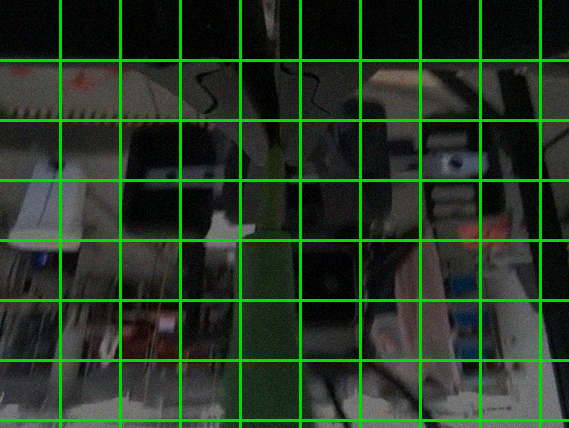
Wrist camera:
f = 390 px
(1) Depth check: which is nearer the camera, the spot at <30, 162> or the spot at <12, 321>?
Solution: The spot at <30, 162>
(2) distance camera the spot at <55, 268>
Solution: 4.87 m
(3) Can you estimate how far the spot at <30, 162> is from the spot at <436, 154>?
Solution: 3.75 m
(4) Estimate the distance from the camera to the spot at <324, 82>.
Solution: 0.06 m
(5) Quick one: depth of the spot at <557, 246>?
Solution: 0.49 m
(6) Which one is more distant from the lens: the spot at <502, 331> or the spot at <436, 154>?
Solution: The spot at <502, 331>
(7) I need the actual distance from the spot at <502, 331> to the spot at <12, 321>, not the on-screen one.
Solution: 6.08 m
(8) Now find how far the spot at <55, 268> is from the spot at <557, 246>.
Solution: 5.41 m
